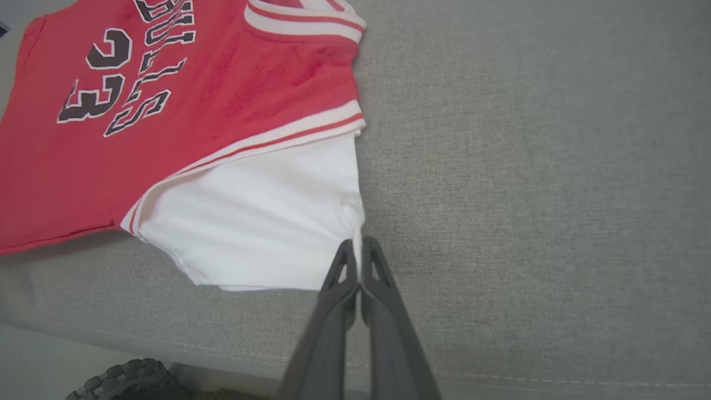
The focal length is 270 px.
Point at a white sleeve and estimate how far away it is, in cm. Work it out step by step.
Pixel: (267, 221)
Edge pixels: (239, 159), (270, 289)
Span in pixels = √((270 − 239)² + (289 − 159)²) = 134 px
Physical span ≈ 7.7 cm
Depth = focal length × physical span / span in pixels = 270 × 7.7 / 134 = 15.5 cm
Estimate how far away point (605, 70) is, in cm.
14.0
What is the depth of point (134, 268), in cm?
19.5
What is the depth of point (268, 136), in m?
0.164
